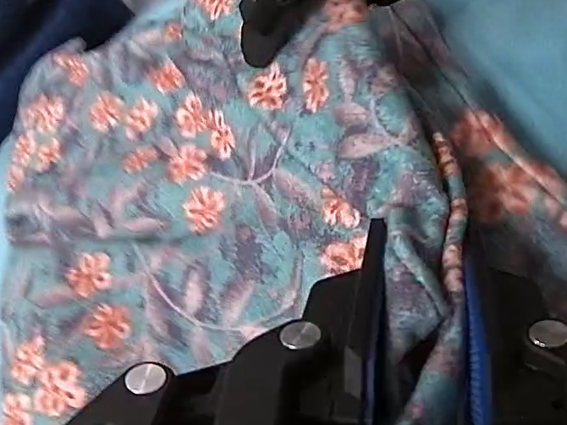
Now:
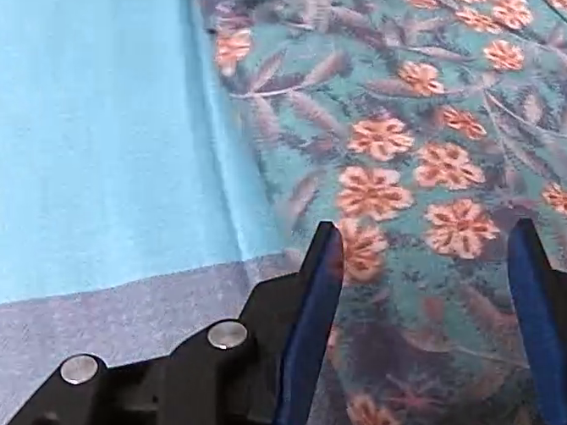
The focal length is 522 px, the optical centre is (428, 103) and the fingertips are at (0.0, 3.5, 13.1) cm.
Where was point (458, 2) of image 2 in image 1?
[178, 142]
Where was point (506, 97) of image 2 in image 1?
[170, 280]
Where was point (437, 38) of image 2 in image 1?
[141, 206]
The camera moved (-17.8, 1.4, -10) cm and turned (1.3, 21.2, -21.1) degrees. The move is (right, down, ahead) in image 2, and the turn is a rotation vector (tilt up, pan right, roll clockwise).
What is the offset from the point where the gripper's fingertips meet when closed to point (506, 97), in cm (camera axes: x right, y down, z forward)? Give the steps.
Match in image 1: (170, 280)
Lens distortion: large, but it has little effect on this depth
With the camera's turn undone = (170, 280) rotated by (-1.3, -21.2, 21.1) degrees = (-218, 171)
Shift in x = -218 - 506 = -724 px
Pixels from centre = -218 - 428 = -646 px
Depth = (focal length × move right - pixels from centre × move ahead) / shift = (522 × (-17.8) - (-646) × (-10)) / (-724) = (-9291.6 - 6460) / (-724) = -15751.6 / (-724) = 21.8 cm
Right of the camera = (x - centre x) × depth / focal length = (506 - 428) × 21.8 / 522 = 3.3 cm
Down from the camera = (y - centre y) × depth / focal length = (97 - 103) × 21.8 / 522 = -0.3 cm
Offset = (right, down, depth) - fingertips = (3.3, -0.3, 21.8) - (0.0, 3.5, 13.1) = (3.3, -3.8, 8.7) cm
Would the fingertips close on that exact spot? no
